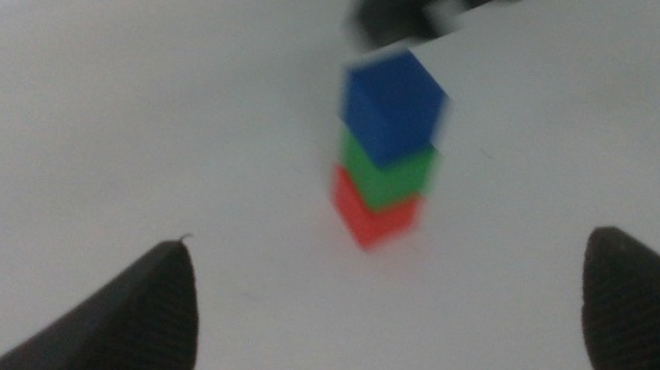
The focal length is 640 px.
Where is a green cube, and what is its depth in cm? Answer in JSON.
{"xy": [393, 182], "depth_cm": 44.2}
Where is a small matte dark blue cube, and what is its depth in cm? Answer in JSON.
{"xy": [393, 93], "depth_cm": 40.6}
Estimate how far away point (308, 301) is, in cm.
46.8
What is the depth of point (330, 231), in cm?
50.5
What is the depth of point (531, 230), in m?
0.52
